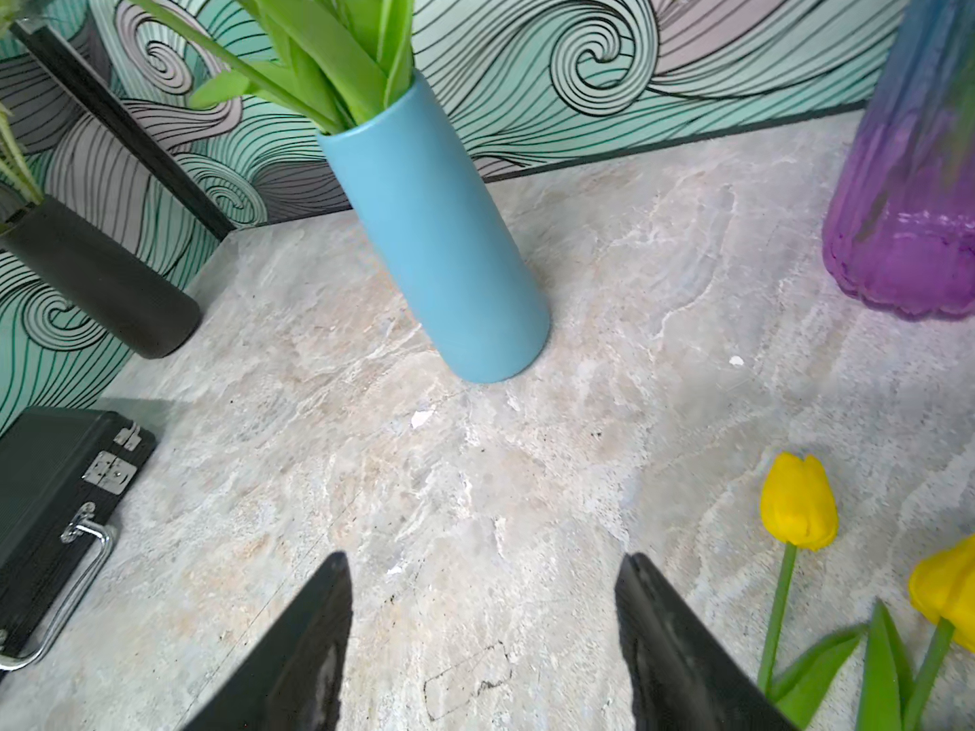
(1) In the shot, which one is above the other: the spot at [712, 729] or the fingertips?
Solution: The fingertips
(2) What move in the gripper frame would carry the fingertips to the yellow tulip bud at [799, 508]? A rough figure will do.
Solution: Right by 16 cm; down by 10 cm; forward by 11 cm
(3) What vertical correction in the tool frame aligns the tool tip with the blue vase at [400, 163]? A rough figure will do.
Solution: Up by 5 cm
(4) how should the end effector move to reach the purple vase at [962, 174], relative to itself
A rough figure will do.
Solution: Right by 24 cm; up by 5 cm; forward by 17 cm
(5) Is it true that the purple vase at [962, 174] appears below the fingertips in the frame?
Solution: Nope
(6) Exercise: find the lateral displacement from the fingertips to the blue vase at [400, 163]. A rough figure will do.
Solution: Left by 5 cm
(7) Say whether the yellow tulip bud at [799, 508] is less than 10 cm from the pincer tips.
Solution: Nope
